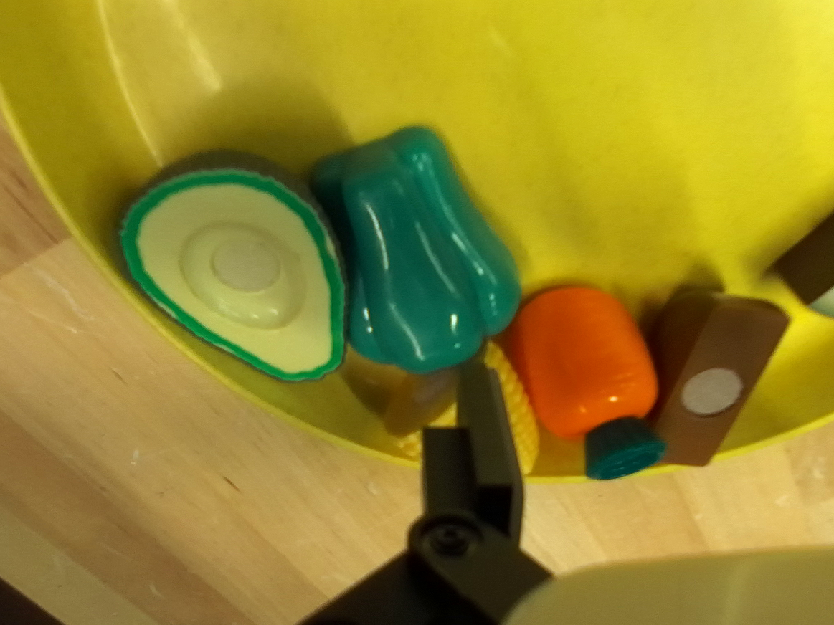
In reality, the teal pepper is four centimetres wide.
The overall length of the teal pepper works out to six centimetres.
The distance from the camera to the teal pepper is eighteen centimetres.
